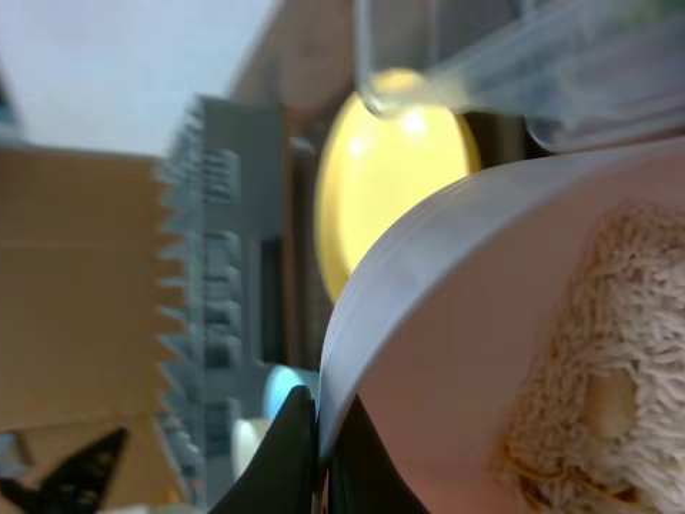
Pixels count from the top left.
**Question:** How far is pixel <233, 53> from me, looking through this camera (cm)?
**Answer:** Depth: 69.3 centimeters.

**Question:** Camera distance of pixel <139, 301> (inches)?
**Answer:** Its depth is about 39.8 inches.

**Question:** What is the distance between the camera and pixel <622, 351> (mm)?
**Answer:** 119 millimeters.

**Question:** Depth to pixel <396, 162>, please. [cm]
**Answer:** I'd say 33.4 centimeters.

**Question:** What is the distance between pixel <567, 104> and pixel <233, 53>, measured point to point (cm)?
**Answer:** I get 60.3 centimeters.

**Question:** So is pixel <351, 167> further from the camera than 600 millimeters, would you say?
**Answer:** No.

